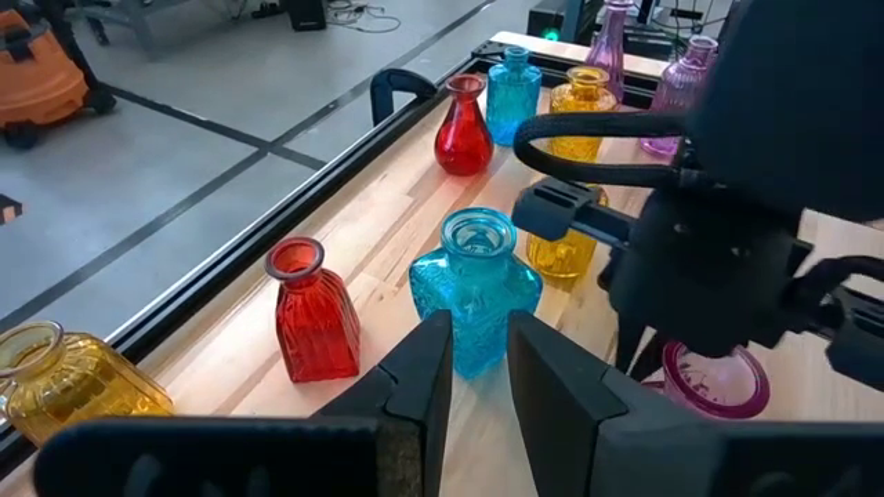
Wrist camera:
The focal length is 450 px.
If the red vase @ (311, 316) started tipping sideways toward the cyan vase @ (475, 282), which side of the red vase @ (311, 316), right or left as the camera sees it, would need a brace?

right

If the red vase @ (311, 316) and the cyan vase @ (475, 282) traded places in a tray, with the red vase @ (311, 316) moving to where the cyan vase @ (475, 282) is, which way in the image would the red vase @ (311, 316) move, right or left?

right

